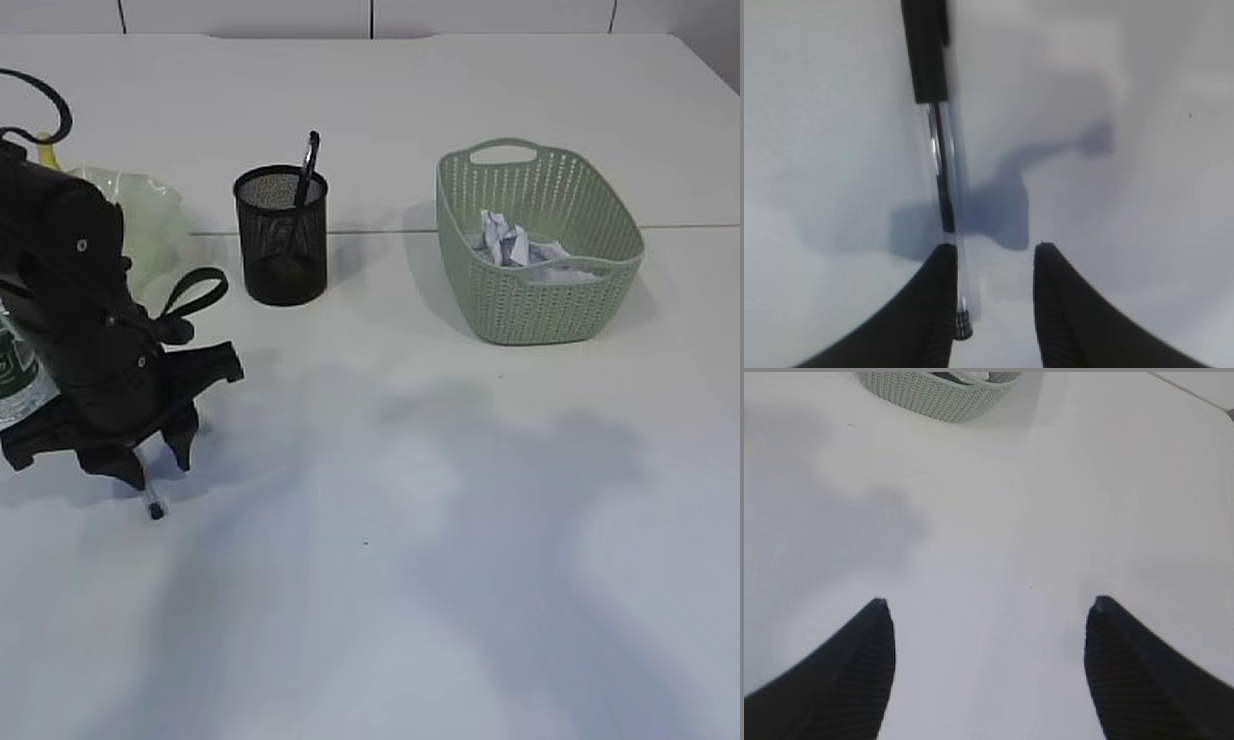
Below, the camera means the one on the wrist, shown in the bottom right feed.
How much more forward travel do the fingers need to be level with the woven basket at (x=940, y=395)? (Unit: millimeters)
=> The woven basket at (x=940, y=395) is 277 millimetres ahead.
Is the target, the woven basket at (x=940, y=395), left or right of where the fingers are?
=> Left, no doubt.
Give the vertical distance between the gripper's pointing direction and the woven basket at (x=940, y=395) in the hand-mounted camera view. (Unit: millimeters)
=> 17 millimetres up in the wrist view.
